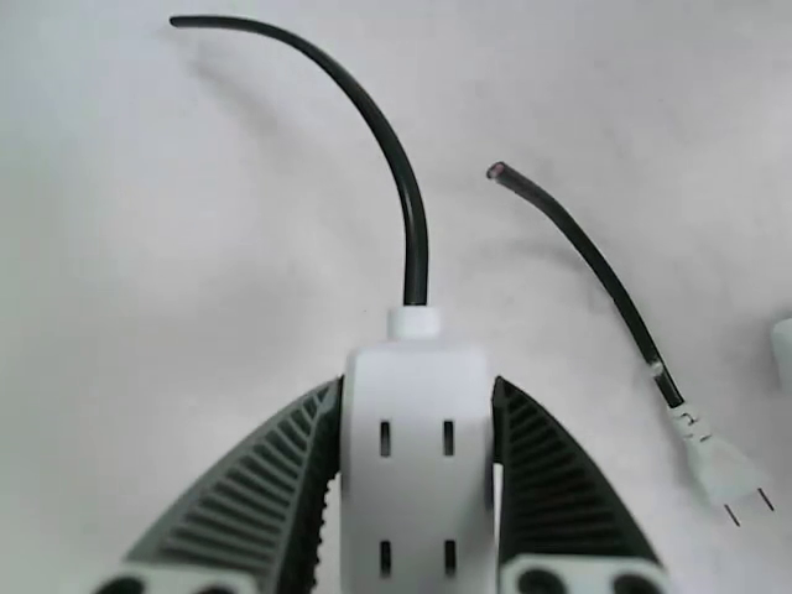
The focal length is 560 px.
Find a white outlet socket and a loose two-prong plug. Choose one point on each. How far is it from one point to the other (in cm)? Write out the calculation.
White outlet socket: pixel (415, 496), depth ≈ 10.6 cm
Loose two-prong plug: pixel (729, 473), depth ≈ 20.4 cm
Offset across the image ≈ 12.1 cm
Depth offset = 20.4 - 10.6 = 9.8 cm
Straight-line distance = sqrt(offset across the image^2 + depth offset^2) = sqrt(12.1^2 + 9.8^2) = 15.6 cm
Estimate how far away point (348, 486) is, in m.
0.109
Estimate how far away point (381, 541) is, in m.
0.106
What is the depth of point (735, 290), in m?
0.185
